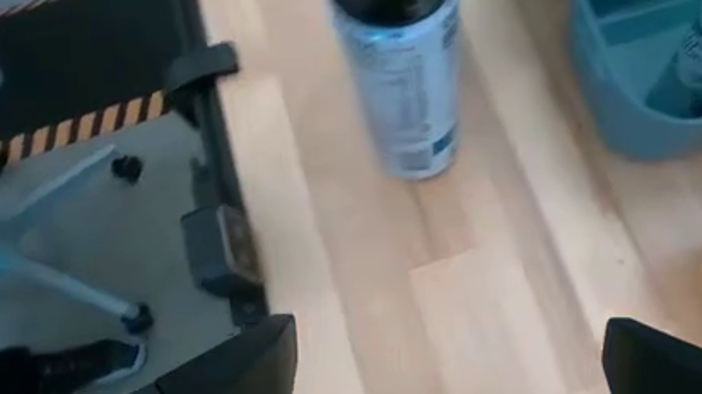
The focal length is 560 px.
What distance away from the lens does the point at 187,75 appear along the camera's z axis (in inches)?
16.75

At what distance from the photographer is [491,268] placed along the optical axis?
338mm

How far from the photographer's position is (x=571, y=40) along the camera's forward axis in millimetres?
354

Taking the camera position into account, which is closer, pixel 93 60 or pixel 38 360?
pixel 38 360

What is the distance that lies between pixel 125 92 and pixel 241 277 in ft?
4.517

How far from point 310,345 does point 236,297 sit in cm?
5.5

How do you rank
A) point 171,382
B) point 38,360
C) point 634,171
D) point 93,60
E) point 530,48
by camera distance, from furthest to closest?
point 93,60, point 38,360, point 530,48, point 634,171, point 171,382

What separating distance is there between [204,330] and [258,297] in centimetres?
96.2

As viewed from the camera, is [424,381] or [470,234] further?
[470,234]

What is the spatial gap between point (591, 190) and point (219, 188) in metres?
0.250

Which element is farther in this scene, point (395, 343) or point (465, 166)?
point (465, 166)

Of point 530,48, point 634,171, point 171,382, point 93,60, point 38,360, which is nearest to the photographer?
point 171,382

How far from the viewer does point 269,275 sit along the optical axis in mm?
365

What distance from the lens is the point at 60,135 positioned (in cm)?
154.3

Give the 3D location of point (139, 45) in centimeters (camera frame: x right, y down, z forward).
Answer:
(-57.8, -41.5, 160.9)

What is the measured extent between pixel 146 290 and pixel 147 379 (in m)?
0.203

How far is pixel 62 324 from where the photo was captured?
4.273ft

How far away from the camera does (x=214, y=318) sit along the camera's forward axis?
1258mm

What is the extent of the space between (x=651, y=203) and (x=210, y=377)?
1.092 feet

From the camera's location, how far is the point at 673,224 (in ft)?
1.071

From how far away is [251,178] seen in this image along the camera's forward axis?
39.4 cm

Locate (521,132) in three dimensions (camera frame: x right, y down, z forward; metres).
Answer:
(0.116, -0.043, 0.368)

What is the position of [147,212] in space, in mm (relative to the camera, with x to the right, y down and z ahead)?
(-491, 40, 1396)
